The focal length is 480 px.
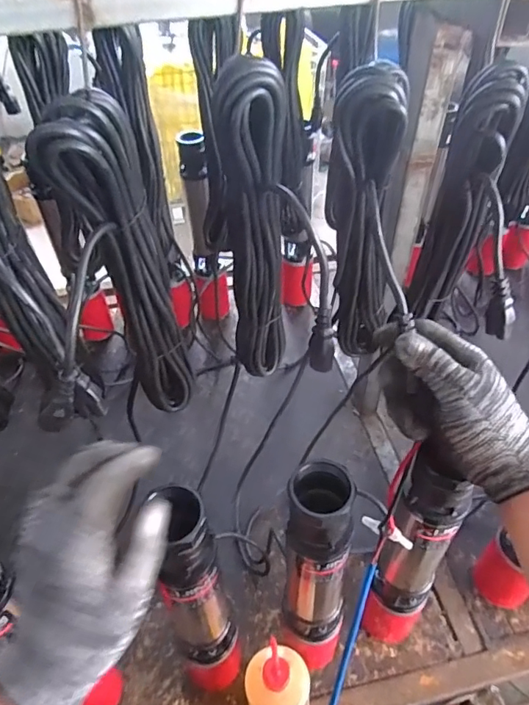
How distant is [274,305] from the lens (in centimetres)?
53.6

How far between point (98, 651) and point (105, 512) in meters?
0.084

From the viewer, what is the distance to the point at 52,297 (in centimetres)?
45.8

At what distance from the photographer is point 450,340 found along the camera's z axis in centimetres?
39.0

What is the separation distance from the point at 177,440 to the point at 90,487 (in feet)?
2.054

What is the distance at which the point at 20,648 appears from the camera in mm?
306

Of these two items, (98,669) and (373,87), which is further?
(373,87)

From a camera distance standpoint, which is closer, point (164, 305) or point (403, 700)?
point (164, 305)

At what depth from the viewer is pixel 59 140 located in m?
0.338

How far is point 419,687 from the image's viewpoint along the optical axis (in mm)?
665

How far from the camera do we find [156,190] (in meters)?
0.727

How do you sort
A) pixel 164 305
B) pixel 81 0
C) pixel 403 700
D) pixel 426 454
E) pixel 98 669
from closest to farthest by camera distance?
pixel 98 669
pixel 81 0
pixel 426 454
pixel 164 305
pixel 403 700

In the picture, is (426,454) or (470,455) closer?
(470,455)

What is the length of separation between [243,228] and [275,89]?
0.124m

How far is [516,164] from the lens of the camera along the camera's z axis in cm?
85.8

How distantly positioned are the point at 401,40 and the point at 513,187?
1.367 ft

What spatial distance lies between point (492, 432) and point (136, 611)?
273mm

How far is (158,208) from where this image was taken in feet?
2.445

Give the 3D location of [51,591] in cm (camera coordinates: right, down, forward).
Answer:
(-13.2, 14.9, 30.0)

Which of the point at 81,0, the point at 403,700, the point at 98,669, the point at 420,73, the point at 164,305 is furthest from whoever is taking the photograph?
the point at 403,700

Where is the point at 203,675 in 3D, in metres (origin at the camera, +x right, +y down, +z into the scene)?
(-0.086, 0.451, 0.673)

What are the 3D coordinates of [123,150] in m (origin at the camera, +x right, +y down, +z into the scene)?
(-0.111, -0.160, 0.380)

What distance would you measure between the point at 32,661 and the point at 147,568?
0.085m
